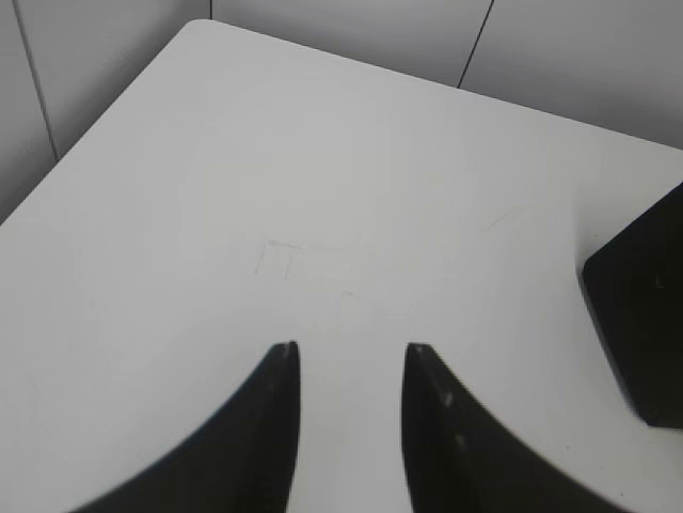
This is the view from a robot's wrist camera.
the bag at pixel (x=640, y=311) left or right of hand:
right
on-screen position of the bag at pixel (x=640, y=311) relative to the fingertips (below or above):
above
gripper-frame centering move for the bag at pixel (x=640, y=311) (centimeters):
right: 24; down: 13
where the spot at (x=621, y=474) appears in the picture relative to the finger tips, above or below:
below
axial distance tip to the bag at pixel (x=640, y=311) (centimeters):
28
